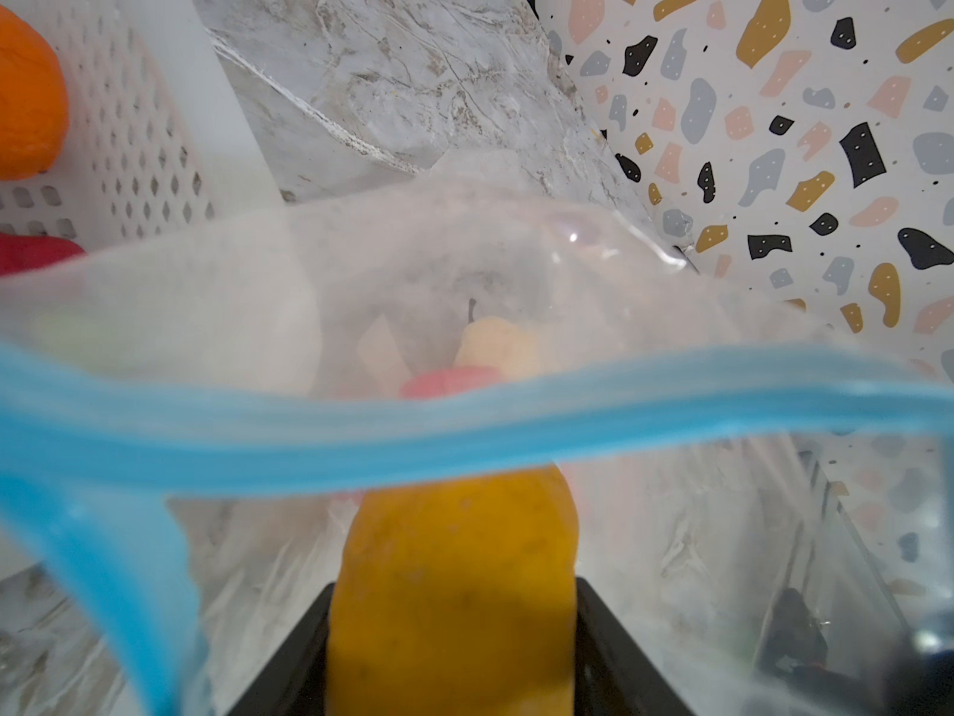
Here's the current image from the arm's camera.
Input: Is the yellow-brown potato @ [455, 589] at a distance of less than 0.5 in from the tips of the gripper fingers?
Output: no
